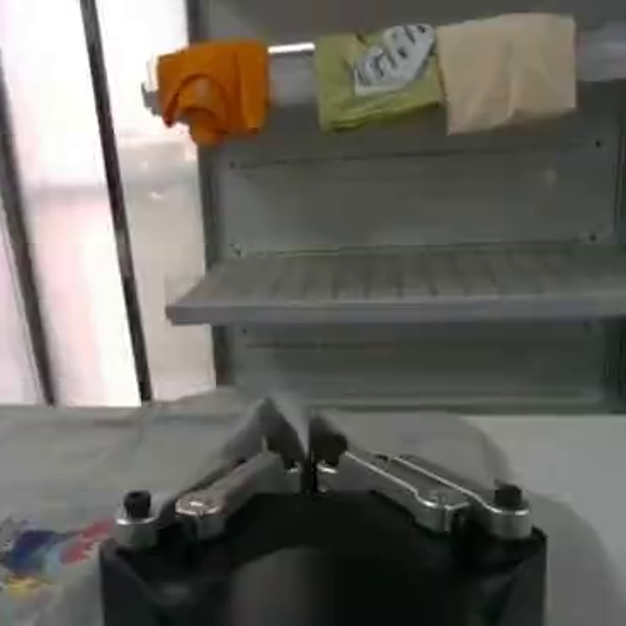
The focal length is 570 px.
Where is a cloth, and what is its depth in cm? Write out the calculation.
Location: (509, 53)
Opposite edges: (443, 79), (574, 62)
Apparent size = √((574 - 443)² + (79 - 62)²) = 132 px
Physical size ≈ 18.8 cm
Depth = focal length · physical size / apparent size = 570 · 18.8 / 132 = 81.2 cm
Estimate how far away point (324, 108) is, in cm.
86.7
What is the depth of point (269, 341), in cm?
137.0
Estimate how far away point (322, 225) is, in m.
1.303
